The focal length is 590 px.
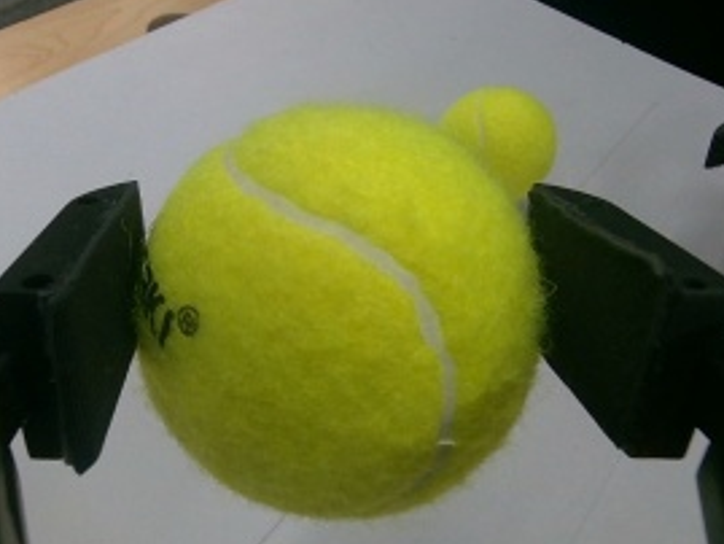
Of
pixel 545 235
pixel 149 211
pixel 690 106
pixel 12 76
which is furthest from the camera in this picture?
pixel 690 106

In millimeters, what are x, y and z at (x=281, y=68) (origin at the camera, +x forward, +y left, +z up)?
(411, 58, 144)

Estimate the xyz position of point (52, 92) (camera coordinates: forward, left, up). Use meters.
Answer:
(0.353, 0.198, 0.115)

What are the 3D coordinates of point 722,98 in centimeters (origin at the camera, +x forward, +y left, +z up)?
(47.7, -27.2, 13.2)

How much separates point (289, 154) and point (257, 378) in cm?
3.4

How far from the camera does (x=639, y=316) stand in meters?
0.086

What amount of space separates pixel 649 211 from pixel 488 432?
0.340m

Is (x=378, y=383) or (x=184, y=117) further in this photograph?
(x=184, y=117)

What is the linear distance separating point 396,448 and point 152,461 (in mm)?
180

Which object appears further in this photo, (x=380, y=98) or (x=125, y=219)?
(x=380, y=98)

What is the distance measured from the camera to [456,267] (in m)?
0.085

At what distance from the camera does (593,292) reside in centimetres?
9.5

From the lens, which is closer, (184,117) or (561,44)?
(184,117)

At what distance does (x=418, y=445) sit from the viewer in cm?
8.5

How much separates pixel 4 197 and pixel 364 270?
292 mm

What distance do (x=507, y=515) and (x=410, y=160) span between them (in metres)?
0.205

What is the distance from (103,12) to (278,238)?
46.8cm

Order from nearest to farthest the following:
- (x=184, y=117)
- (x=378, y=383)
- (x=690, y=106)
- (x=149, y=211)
(x=378, y=383), (x=149, y=211), (x=184, y=117), (x=690, y=106)

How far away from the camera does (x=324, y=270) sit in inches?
3.20

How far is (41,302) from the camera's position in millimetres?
70

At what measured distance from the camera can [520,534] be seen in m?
0.246

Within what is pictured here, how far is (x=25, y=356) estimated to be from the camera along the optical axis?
73 mm

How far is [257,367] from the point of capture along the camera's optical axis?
0.272ft
